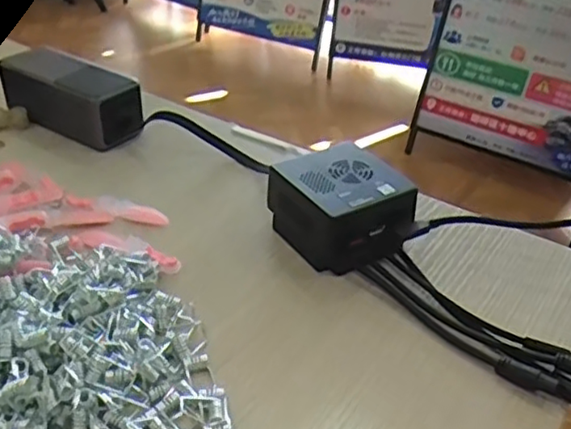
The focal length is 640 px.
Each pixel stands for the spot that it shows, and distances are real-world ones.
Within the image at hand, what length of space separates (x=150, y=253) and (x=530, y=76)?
1678 mm

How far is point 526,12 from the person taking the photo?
1.76m

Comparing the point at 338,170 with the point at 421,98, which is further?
the point at 421,98

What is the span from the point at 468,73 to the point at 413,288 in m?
1.66

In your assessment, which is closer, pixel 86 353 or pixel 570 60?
pixel 86 353

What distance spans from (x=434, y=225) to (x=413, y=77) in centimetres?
204.8

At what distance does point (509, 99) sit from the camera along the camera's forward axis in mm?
1815

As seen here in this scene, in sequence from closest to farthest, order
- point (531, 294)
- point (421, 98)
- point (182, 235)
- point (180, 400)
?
point (180, 400) → point (531, 294) → point (182, 235) → point (421, 98)

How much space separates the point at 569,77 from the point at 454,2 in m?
0.41

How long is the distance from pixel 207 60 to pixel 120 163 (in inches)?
77.92

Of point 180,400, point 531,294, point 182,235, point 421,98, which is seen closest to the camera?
point 180,400

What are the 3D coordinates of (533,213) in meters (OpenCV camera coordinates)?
(0.671, -0.002, 1.712)

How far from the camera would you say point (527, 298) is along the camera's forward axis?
40.5cm

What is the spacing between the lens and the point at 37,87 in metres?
0.55

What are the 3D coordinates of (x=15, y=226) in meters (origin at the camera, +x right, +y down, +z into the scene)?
(-0.179, 0.008, 0.425)

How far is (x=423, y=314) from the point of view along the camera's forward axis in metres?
0.38

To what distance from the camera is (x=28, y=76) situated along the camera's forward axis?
548 millimetres

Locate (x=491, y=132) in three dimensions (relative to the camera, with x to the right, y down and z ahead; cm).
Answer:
(60.3, -23.9, 185.7)

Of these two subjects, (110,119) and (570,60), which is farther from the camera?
(570,60)

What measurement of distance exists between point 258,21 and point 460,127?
1.15 m

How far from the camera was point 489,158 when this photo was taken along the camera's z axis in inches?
74.22

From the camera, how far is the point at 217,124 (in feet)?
1.90

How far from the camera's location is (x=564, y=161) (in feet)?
5.71
